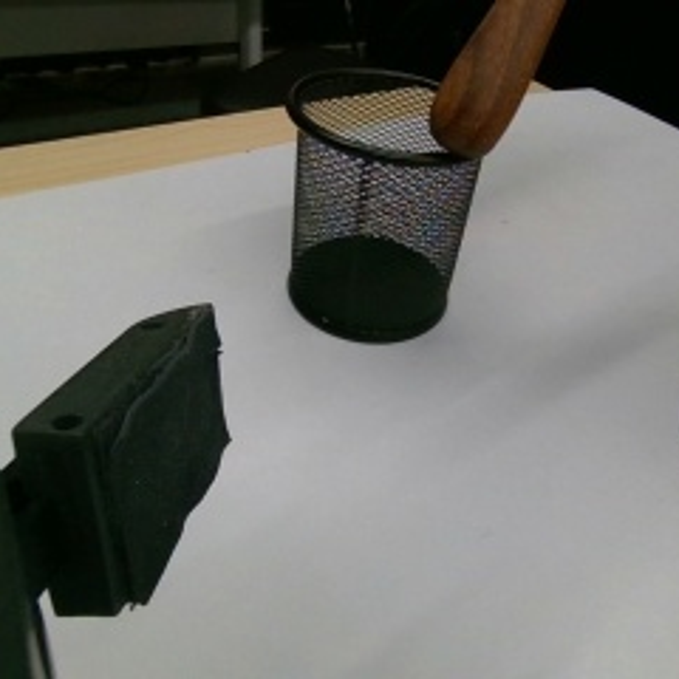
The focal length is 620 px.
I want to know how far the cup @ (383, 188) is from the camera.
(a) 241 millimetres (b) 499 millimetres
a
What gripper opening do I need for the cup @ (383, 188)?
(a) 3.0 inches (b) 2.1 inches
a
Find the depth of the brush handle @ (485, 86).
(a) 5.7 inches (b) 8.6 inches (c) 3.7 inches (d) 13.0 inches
b
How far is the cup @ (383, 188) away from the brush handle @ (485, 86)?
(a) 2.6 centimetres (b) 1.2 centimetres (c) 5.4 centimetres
c
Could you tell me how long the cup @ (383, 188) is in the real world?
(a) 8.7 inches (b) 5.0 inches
b
